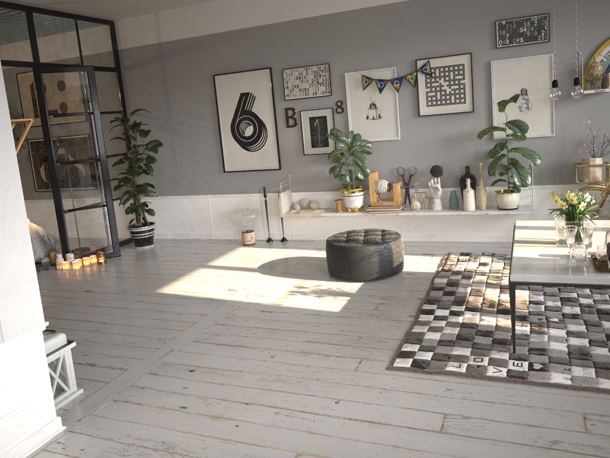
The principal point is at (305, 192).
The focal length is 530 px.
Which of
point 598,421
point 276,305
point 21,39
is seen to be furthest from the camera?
point 21,39

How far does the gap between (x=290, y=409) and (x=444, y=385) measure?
0.85 metres

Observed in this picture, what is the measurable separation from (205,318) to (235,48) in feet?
11.8

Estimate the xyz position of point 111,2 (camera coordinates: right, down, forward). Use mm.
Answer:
(-2237, -2193, 6081)

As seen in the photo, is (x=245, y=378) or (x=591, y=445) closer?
(x=591, y=445)

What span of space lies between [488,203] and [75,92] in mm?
4832

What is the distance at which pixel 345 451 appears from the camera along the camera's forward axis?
2.39 metres

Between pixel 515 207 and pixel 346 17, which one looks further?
pixel 346 17

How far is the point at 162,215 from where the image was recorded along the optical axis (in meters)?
7.33

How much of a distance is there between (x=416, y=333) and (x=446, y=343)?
0.25 metres

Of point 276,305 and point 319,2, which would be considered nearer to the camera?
point 276,305

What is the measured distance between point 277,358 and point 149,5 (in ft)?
15.8

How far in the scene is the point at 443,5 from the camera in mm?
5474

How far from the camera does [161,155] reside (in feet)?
23.5

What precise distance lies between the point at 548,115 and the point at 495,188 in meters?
0.89

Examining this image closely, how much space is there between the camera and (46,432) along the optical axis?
106 inches

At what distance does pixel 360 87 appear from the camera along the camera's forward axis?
5.94 m

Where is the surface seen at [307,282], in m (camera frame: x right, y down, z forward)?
(0.02, 0.83, 4.84)

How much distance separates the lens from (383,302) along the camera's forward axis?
4.19 m

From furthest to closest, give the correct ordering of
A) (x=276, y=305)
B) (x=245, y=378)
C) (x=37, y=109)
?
(x=37, y=109) → (x=276, y=305) → (x=245, y=378)

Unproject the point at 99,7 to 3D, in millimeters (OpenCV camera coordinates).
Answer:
(-2444, -2200, 6259)

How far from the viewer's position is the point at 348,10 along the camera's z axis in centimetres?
586

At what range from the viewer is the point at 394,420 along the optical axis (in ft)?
8.50
